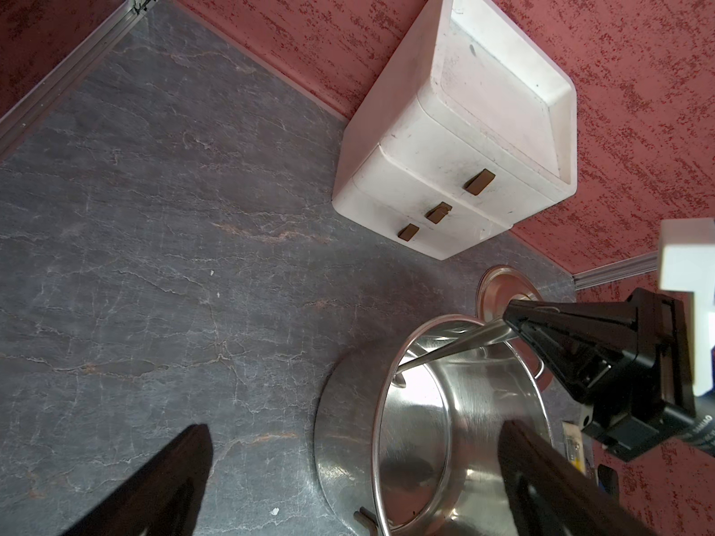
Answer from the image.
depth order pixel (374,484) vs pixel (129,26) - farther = Pixel (129,26)
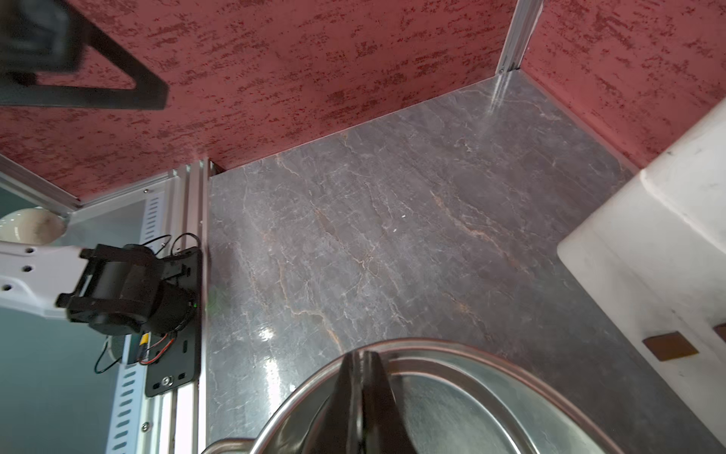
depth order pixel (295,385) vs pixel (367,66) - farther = Pixel (367,66)
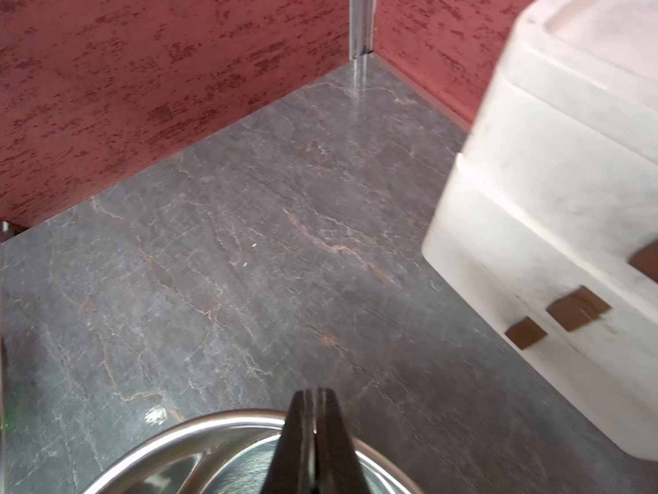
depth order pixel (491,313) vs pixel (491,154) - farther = Pixel (491,313)
